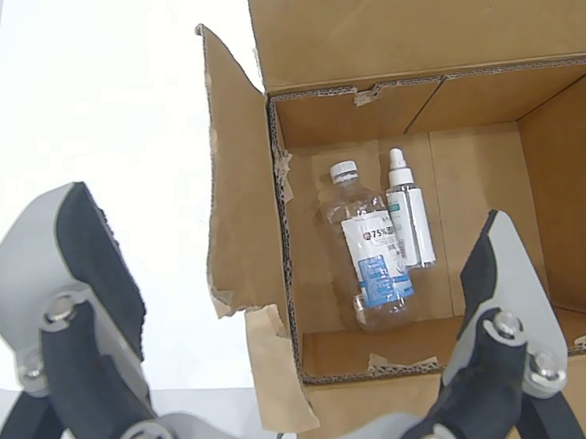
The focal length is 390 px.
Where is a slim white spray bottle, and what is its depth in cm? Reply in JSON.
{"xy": [408, 218], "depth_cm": 42.0}
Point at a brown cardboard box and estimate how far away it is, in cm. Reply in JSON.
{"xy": [579, 218], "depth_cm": 36.9}
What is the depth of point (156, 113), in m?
0.492
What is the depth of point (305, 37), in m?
0.285
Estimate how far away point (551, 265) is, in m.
0.423
